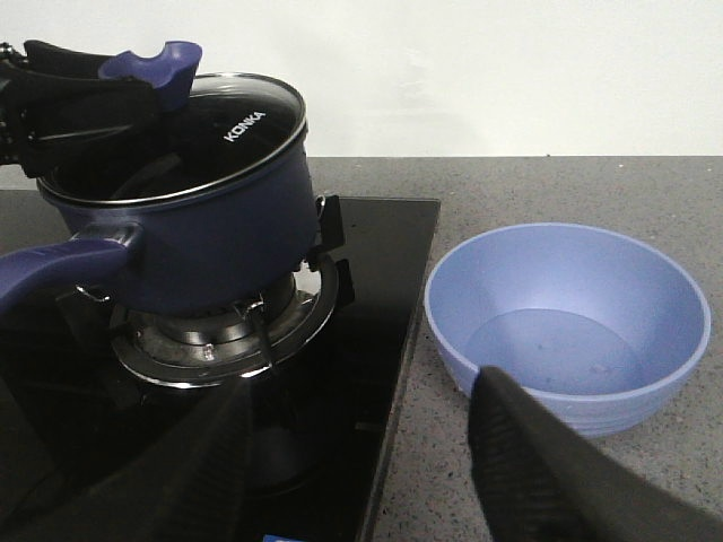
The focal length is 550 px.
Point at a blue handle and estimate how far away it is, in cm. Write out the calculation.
Position in the image: (170, 72)
Opposite edges: (116, 56), (192, 81)
Apparent size = sqrt((192 - 116)^2 + (81 - 56)^2) = 80 px
Real size: about 4.9 cm
Depth = focal length * real size / apparent size = 550 * 4.9 / 80 = 33.7 cm
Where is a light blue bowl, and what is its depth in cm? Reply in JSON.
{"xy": [585, 313], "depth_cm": 36.9}
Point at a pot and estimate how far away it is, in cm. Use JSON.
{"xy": [186, 215], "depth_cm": 30.4}
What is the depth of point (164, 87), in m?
0.332
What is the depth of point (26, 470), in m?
0.342
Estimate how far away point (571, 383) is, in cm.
34.4
